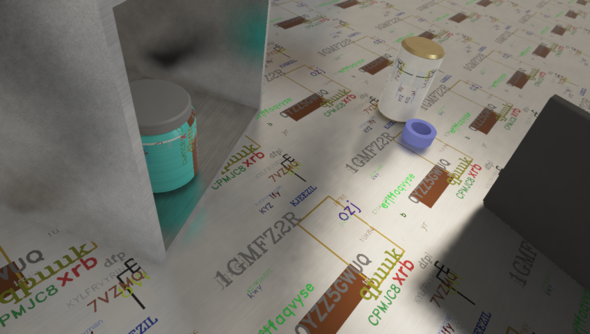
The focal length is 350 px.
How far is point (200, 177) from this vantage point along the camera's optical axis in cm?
41.9

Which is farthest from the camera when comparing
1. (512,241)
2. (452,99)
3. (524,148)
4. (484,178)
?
(452,99)

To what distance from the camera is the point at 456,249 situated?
0.411m

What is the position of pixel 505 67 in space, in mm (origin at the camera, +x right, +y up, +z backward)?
(482, 227, -796)

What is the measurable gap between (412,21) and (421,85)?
0.488 m

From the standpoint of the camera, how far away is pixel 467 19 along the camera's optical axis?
0.995m

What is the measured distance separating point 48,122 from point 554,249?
1.689ft

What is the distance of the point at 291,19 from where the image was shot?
0.812 metres

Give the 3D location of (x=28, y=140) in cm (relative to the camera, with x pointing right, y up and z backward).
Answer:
(-20.1, 2.0, -26.2)

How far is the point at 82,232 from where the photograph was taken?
13.52 inches

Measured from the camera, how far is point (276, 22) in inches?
31.05

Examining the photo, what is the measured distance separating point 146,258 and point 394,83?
42.2cm

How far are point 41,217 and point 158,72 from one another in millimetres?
279

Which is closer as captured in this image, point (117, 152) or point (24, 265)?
point (117, 152)

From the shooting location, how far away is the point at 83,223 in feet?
1.079

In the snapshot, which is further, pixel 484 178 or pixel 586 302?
pixel 484 178

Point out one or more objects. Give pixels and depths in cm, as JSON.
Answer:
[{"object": "can", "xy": [410, 78], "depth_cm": 51.9}, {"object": "jar", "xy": [166, 132], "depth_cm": 34.0}]

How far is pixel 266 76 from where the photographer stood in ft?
2.039
